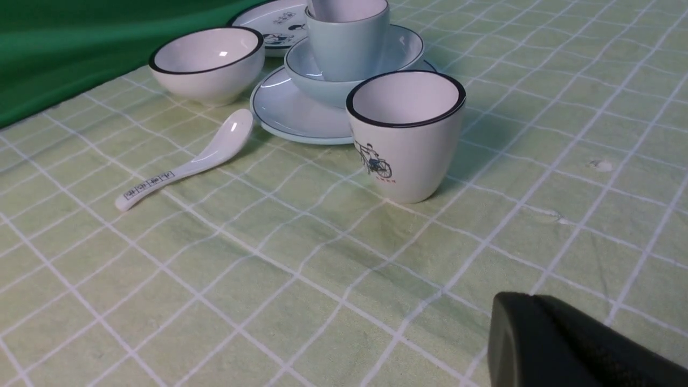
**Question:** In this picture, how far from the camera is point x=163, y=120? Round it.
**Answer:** Estimated at 19 inches.

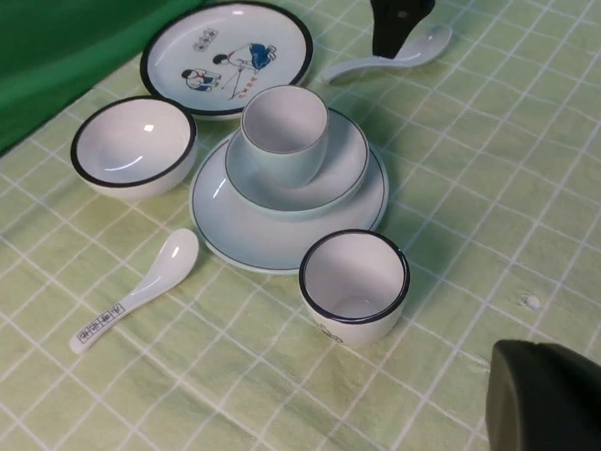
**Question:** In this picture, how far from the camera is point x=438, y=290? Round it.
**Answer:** Estimated at 18 inches.

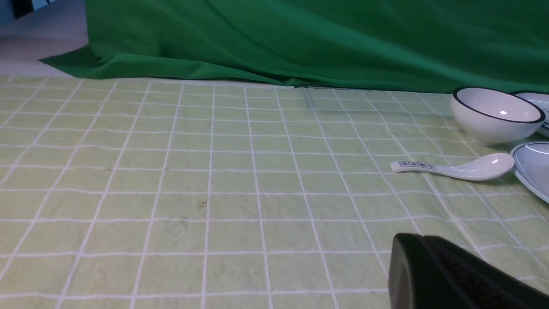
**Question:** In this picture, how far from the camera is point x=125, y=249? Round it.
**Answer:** Estimated at 12 inches.

